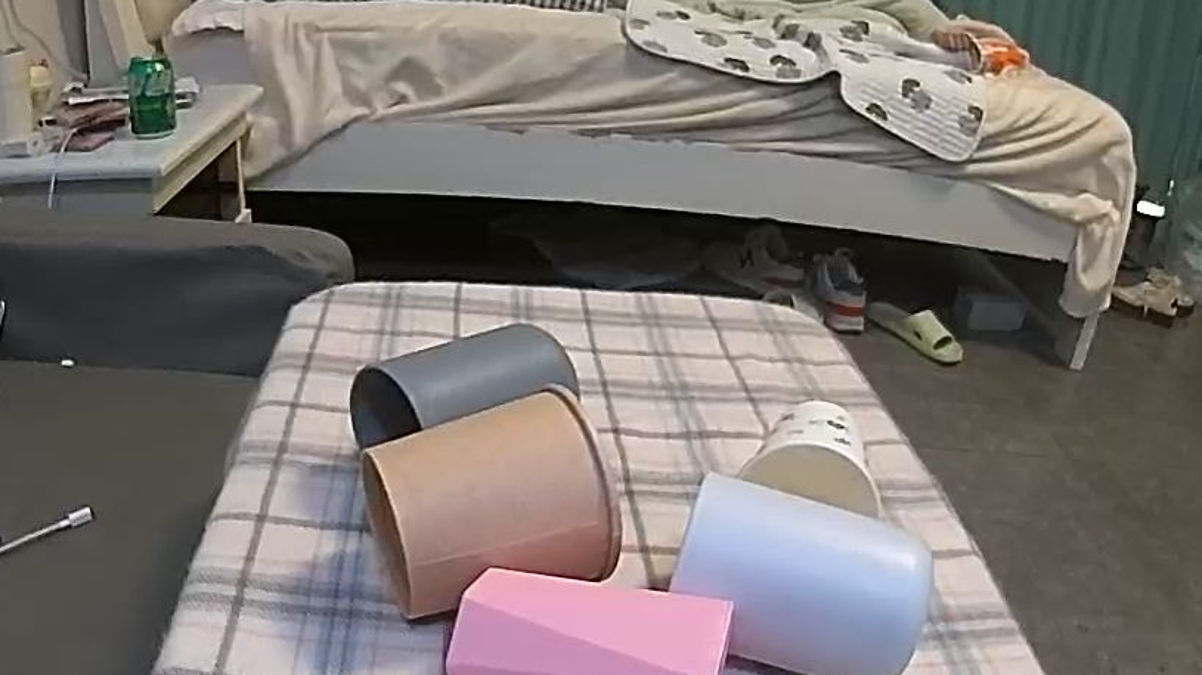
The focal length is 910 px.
[request] If you pan a magnifier upward starting at the photo's bottom edge, which of the pale blue cup seen at column 801, row 578 or the white printed cup seen at column 809, row 451 does it pass over first?
[reply] the pale blue cup
[request] Were the white printed cup seen at column 809, row 451 and the pink faceted cup seen at column 589, row 666 swapped, would the camera then see the white printed cup seen at column 809, row 451 to the left or right of the pink faceted cup seen at column 589, row 666?
[reply] left
[request] For a viewer looking at a mirror reflection of this photo, which item sits on the left-hand side, the white printed cup seen at column 809, row 451 or the pink faceted cup seen at column 589, row 666?
[reply] the white printed cup
[request] Imagine looking back at the camera from the far side of the scene. Would the pale blue cup seen at column 801, row 578 be on your right or left compared to the tan cup seen at column 489, row 502?
[reply] left
[request] Which way, right or left in the image, would the tan cup seen at column 489, row 502 be shoved if the pale blue cup seen at column 801, row 578 were pushed straight into it?
[reply] left
